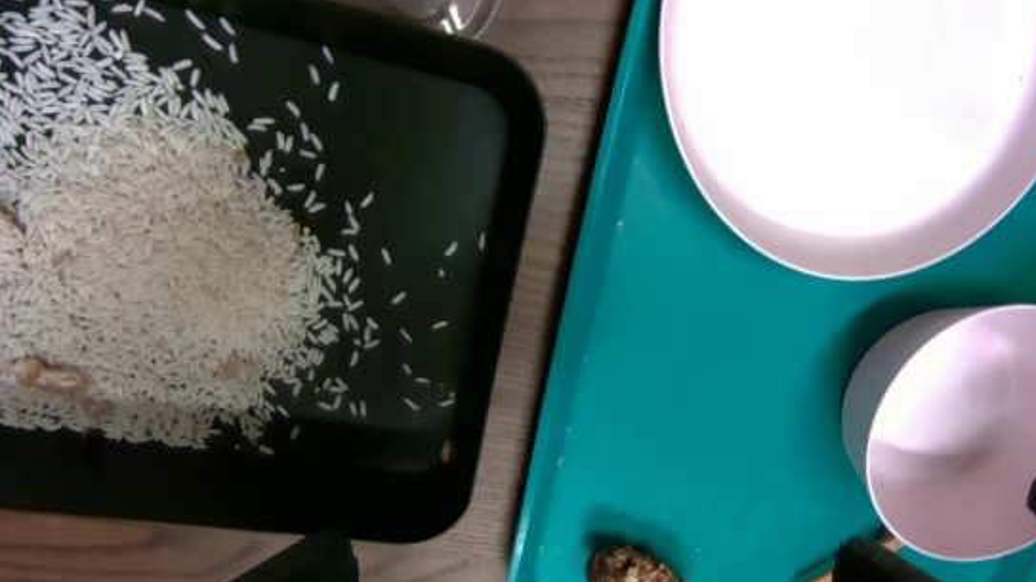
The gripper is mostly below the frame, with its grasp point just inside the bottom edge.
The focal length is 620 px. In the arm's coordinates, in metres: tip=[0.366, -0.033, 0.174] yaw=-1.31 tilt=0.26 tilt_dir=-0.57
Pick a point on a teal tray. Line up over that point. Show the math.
Teal tray: at (691, 464)
Where the gripper would land: (512, 305)
Gap right in the image ≈ 0.085 m
Gap up in the image ≈ -0.081 m
Image right, in the arm's axes = (cos(yaw), sin(yaw)) = (cos(-1.31), sin(-1.31)) = (0.258, -0.966)
Image up, in the arm's axes = (-sin(yaw), cos(yaw)) = (0.966, 0.258)
Move = gap right * image right + gap up * image up = 0.085 * (0.258, -0.966) + (-0.081) * (0.966, 0.258) = (-0.056, -0.103) m
Goal = tip + move = (0.366, -0.033) + (-0.056, -0.103) = (0.310, -0.136) m
Distance to move = sqrt((-0.056)^2 + (-0.103)^2) = 0.117 m
Lined up before the move (within 0.02 m)? 0.117 >= 0.02, so no
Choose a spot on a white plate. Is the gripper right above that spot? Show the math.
White plate: at (872, 109)
Where the gripper would land: (512, 305)
Gap right in the image ≈ 0.154 m
Gap up in the image ≈ 0.083 m
Image right, in the arm's axes = (cos(yaw), sin(yaw)) = (cos(-1.31), sin(-1.31)) = (0.258, -0.966)
Image up, in the arm's axes = (-sin(yaw), cos(yaw)) = (0.966, 0.258)
Move = gap right * image right + gap up * image up = 0.154 * (0.258, -0.966) + 0.083 * (0.966, 0.258) = (0.120, -0.127) m
Goal = tip + move = (0.366, -0.033) + (0.120, -0.127) = (0.486, -0.160) m
Distance to move = sqrt(0.120^2 + (-0.127)^2) = 0.175 m
Lined up (within 0.02 m)? 0.175 >= 0.02, so no
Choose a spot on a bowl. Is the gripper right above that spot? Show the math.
Bowl: at (983, 394)
Where the gripper would land: (512, 305)
Gap right in the image ≈ 0.232 m
Gap up in the image ≈ -0.049 m
Image right, in the arm's axes = (cos(yaw), sin(yaw)) = (cos(-1.31), sin(-1.31)) = (0.258, -0.966)
Image up, in the arm's axes = (-sin(yaw), cos(yaw)) = (0.966, 0.258)
Move = gap right * image right + gap up * image up = 0.232 * (0.258, -0.966) + (-0.049) * (0.966, 0.258) = (0.013, -0.237) m
Goal = tip + move = (0.366, -0.033) + (0.013, -0.237) = (0.379, -0.270) m
Distance to move = sqrt(0.013^2 + (-0.237)^2) = 0.237 m
Lined up (within 0.02 m)? 0.237 >= 0.02, so no
